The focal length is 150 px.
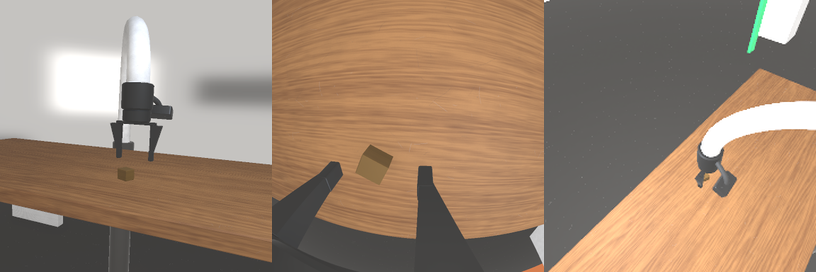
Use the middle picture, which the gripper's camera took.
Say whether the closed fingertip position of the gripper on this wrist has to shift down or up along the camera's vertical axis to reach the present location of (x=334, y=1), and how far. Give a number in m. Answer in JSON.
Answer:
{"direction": "up", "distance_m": 0.171}

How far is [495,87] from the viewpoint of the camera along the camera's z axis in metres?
0.121

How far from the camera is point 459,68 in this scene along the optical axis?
0.393 ft

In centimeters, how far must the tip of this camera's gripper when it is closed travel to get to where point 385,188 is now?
7.3

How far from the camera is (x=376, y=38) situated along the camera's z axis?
118mm

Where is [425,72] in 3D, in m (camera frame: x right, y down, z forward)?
(0.015, -0.056, 0.125)

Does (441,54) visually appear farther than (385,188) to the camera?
No

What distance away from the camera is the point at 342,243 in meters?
1.796

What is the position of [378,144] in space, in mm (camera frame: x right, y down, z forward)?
(-31, 9, 156)

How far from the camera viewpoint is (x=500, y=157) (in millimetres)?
145

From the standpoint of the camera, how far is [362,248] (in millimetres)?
1739

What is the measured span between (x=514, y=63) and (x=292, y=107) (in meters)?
0.258

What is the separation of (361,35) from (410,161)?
0.137 m

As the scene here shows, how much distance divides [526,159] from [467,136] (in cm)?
8.9

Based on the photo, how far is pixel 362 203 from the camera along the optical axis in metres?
0.193

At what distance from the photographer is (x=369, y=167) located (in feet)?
0.456

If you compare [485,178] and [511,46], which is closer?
[511,46]

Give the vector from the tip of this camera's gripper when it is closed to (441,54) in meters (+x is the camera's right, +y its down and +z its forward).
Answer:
(0.053, -0.100, 0.003)

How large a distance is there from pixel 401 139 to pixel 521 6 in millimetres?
197

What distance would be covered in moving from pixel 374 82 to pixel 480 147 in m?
0.125

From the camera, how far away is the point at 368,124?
0.149 metres

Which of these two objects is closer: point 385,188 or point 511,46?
point 511,46

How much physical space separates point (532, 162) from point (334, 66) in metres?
0.256

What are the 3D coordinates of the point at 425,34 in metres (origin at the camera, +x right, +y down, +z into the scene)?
(0.013, -0.090, 0.112)
